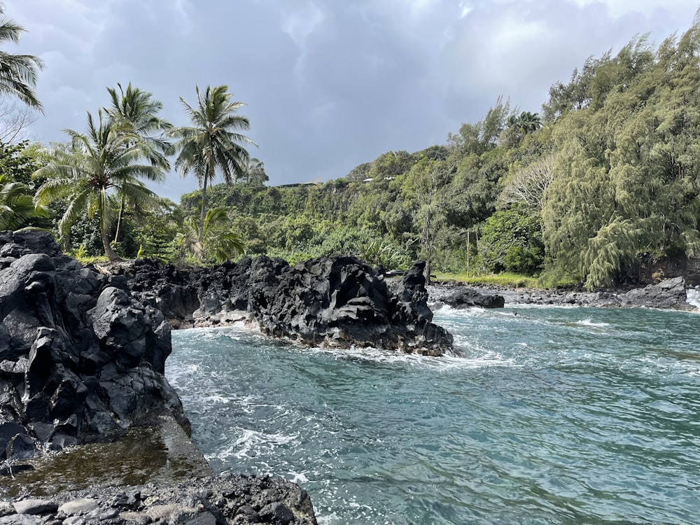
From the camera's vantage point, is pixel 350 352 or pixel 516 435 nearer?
pixel 516 435

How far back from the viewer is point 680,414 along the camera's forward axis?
796cm

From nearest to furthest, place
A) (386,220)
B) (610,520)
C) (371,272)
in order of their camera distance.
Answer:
(610,520) < (371,272) < (386,220)

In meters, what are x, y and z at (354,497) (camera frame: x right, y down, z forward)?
(0.06, 3.02, 4.94)

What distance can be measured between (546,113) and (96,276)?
228ft

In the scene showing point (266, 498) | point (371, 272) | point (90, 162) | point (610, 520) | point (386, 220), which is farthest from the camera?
point (386, 220)

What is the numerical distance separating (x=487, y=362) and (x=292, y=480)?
887cm

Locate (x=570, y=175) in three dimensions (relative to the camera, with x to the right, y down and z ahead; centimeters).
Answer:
(1961, -776, 3425)

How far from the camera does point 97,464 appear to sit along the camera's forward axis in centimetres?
450

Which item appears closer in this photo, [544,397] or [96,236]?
[544,397]

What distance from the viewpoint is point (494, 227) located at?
1817 inches

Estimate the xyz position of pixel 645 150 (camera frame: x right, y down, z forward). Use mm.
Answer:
(24179, -9150, 31516)

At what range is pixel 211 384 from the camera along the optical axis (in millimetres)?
9695

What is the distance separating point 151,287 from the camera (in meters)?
20.5

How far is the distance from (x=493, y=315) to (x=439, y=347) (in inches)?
452

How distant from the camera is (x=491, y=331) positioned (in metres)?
18.3

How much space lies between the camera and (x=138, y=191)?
25.9m

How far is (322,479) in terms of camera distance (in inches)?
211

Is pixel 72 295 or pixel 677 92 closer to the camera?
pixel 72 295

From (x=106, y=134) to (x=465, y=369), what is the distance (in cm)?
2696

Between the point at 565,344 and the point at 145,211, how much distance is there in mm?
34105

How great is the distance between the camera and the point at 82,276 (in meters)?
8.45

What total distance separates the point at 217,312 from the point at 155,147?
1853 cm
